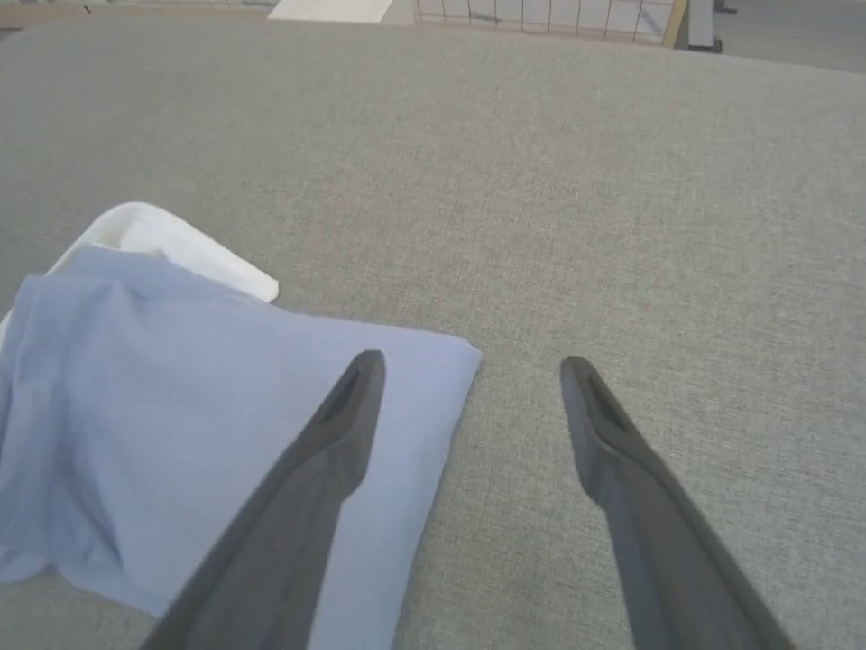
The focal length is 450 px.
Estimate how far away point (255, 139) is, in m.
0.308
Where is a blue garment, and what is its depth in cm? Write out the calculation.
Location: (161, 380)
Endpoints: (155, 614), (240, 293)
Apparent span = √((240 − 155)² + (614 − 293)²) = 332 px
Actual span ≈ 14.9 cm
Depth = focal length × actual span / apparent span = 450 × 14.9 / 332 = 20.2 cm
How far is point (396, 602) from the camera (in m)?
0.180
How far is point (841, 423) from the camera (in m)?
0.192
